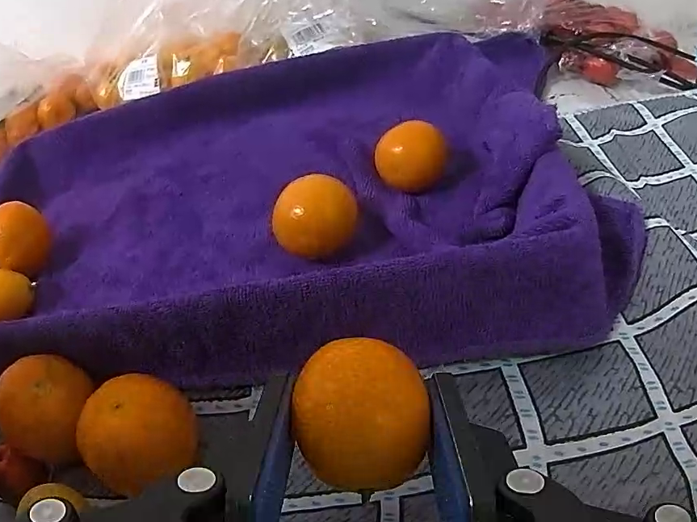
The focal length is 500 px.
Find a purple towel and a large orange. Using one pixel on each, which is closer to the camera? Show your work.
Purple towel: pixel (170, 277), depth ≈ 21.0 cm
Large orange: pixel (362, 419), depth ≈ 9.9 cm
Comparison: 9.9 < 21.0
Answer: large orange
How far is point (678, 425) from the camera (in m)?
0.119
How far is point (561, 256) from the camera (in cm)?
13.9
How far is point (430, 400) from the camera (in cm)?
10.9
